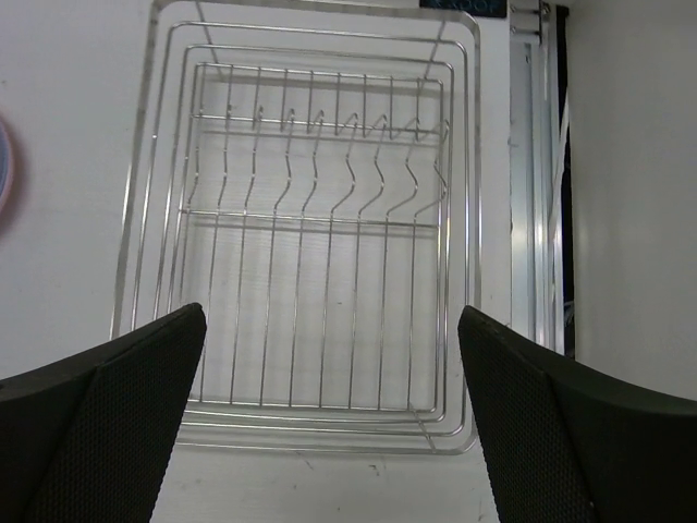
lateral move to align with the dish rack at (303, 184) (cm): left by 5
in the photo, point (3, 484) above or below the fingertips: below
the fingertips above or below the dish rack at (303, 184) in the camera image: below
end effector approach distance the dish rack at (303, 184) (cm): 29
